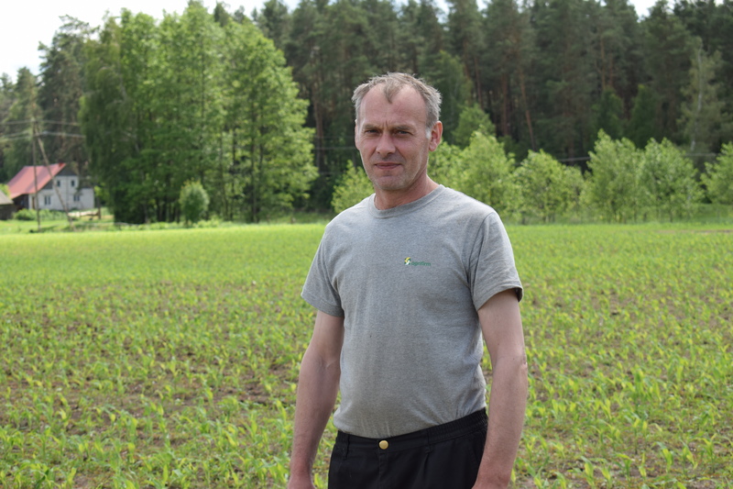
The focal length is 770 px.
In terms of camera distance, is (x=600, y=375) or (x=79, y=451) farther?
(x=600, y=375)

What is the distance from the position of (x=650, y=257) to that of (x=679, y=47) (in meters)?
49.5

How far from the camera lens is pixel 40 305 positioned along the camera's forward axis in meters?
14.2

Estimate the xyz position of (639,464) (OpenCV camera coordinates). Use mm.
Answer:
(1938, 1563, 5465)

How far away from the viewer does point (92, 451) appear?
237 inches

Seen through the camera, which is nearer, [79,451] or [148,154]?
[79,451]

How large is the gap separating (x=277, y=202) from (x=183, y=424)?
2162 inches

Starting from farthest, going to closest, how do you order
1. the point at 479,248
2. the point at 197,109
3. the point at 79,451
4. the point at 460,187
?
the point at 197,109
the point at 460,187
the point at 79,451
the point at 479,248

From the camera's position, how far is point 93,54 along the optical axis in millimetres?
61438

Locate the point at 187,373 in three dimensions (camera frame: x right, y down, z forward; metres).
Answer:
(-2.00, 1.44, 8.59)

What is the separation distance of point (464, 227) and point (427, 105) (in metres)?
0.47

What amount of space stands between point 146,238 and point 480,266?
35.8 m

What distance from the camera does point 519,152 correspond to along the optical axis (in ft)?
226

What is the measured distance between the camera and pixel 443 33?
230 feet

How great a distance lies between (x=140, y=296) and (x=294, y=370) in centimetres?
761

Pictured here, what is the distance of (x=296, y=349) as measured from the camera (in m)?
9.78

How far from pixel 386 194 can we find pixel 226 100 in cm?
6188

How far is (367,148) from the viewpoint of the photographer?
2.61m

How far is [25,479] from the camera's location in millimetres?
5449

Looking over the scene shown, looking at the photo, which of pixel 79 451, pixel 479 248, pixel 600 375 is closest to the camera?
pixel 479 248

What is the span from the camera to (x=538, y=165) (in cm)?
5044

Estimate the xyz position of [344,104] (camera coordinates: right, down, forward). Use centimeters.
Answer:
(-202, -1258, 6900)

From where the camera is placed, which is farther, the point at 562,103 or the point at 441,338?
the point at 562,103
